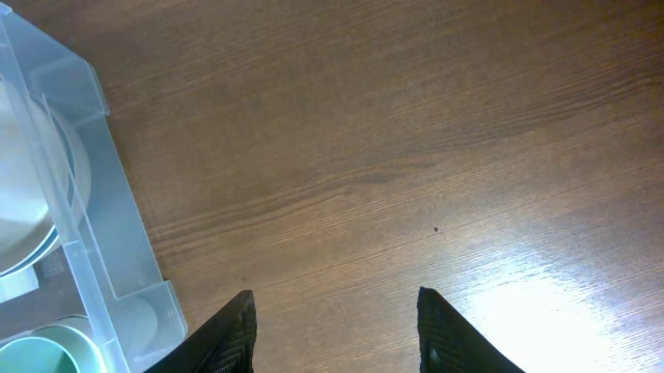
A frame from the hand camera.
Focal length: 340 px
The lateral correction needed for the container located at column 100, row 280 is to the left.
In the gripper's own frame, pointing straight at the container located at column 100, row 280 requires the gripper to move down.
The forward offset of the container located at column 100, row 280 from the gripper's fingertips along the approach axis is 0.138 meters.
